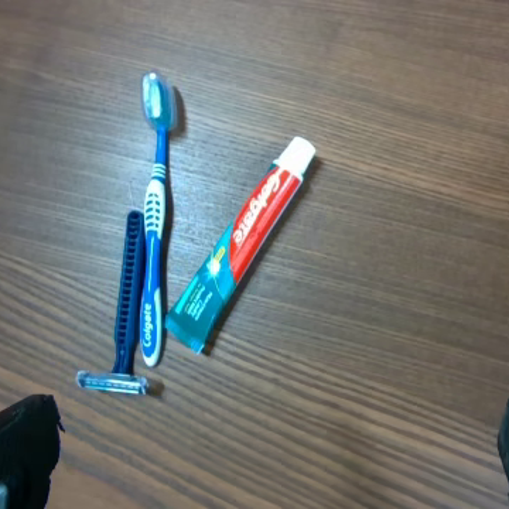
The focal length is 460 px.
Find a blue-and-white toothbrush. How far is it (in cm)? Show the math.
Location: (160, 110)
Opposite edges: (157, 362), (159, 75)
Apparent size = sqrt((159 - 157)^2 + (362 - 75)^2) = 287 px
Actual size ≈ 18.3 cm
Depth = focal length * actual size / apparent size = 460 * 18.3 / 287 = 29.3 cm
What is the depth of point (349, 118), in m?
0.30
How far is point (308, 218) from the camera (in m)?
0.29
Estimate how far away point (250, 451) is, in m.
0.28
